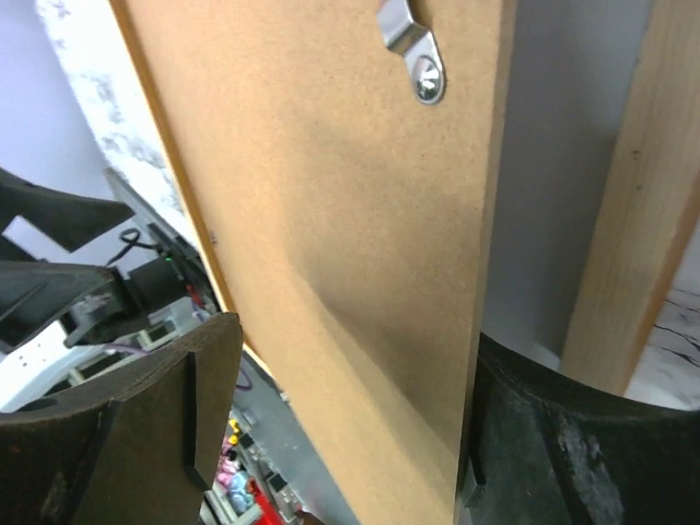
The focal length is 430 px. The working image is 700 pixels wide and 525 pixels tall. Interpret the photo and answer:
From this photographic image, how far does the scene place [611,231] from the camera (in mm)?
113

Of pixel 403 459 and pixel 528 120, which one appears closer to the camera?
pixel 528 120

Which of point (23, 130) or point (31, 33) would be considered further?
point (23, 130)

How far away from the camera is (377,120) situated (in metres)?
0.084

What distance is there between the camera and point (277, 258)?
19.7 centimetres

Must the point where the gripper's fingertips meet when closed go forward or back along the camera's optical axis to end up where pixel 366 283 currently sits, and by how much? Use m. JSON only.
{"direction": "back", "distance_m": 0.028}

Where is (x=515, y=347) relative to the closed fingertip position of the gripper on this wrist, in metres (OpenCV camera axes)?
(0.068, 0.012, 0.013)

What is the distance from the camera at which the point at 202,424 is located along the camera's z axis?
108 millimetres

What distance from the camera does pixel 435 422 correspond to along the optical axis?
0.116m

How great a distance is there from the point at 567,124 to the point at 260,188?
0.113 metres

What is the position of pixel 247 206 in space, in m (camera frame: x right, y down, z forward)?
(-0.050, -0.028, 0.204)

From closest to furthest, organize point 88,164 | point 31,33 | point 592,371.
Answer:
1. point 592,371
2. point 31,33
3. point 88,164

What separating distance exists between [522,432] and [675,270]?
0.068 metres

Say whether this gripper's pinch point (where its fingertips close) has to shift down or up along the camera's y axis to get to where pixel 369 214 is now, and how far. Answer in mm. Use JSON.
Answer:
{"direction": "up", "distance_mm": 32}

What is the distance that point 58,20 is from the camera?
469 mm

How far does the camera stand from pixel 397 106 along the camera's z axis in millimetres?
77

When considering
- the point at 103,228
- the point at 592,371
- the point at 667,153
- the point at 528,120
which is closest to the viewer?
the point at 667,153

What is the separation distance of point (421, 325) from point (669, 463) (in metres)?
0.063

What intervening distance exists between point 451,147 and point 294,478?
29.44 inches

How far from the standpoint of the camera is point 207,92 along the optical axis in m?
0.183

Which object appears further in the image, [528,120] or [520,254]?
[520,254]

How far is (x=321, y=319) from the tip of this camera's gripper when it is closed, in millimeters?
29

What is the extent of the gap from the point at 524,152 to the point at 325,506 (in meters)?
0.636

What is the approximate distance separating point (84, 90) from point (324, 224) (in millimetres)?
566

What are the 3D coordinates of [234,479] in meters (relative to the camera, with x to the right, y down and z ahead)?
(-0.513, 0.931, 1.847)

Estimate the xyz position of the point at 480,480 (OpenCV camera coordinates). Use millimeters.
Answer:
(29, 48, 95)

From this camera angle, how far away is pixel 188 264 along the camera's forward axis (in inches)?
21.16
